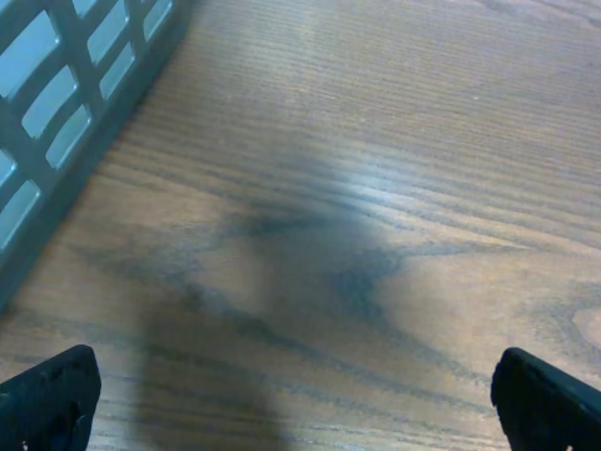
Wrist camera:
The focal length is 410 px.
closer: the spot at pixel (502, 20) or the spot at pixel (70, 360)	the spot at pixel (70, 360)
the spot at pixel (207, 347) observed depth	178 mm
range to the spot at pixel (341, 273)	200 mm
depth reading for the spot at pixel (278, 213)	205 mm
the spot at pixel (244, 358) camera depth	179 mm
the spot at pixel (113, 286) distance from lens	180 mm
